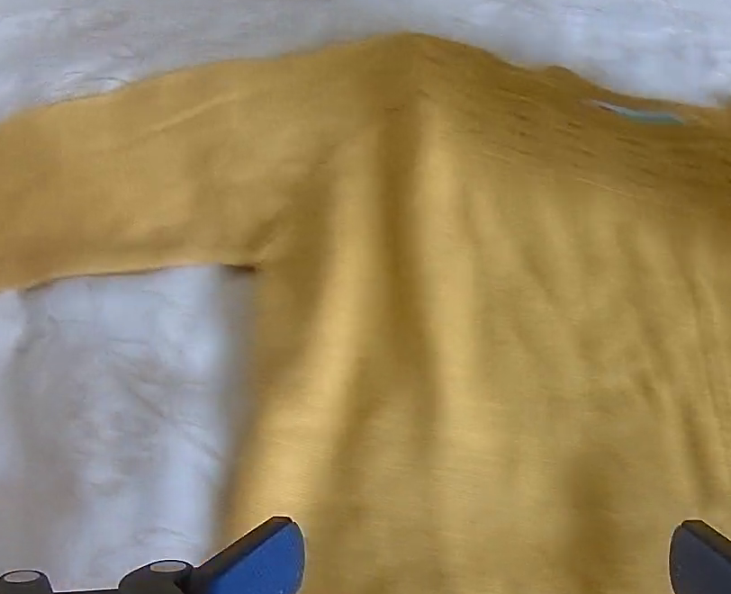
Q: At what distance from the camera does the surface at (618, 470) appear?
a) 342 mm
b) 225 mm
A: b)
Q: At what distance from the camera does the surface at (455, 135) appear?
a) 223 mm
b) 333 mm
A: b)
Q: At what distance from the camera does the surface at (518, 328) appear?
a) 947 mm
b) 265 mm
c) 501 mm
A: b)
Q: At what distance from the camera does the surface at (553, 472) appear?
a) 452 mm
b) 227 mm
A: b)
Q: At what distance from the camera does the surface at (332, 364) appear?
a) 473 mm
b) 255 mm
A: b)
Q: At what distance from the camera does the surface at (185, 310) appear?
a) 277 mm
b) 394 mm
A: a)
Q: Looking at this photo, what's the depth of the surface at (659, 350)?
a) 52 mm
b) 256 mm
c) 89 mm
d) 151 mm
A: b)
